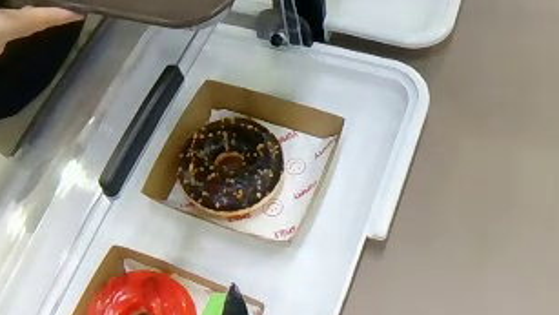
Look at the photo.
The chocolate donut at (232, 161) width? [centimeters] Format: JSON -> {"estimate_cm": 9}
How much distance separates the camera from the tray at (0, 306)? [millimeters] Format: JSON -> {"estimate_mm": 490}
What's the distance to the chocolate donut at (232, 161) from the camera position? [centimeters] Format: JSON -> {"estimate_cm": 56}
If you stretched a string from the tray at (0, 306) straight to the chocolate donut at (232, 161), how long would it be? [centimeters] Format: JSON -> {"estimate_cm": 25}
